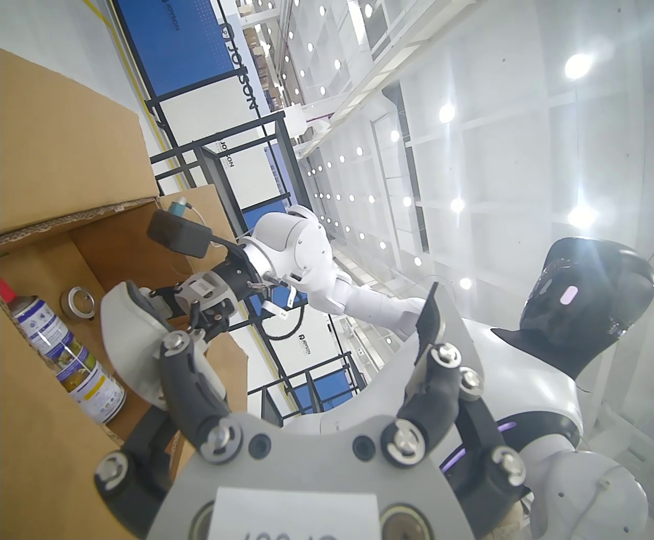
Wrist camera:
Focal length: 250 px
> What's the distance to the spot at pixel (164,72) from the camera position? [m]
2.36 m.
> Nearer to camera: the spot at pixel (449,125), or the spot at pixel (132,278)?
The spot at pixel (132,278).
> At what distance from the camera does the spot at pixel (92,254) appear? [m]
0.39 m.
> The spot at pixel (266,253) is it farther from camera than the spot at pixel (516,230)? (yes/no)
No.
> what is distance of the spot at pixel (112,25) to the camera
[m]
2.02 m.
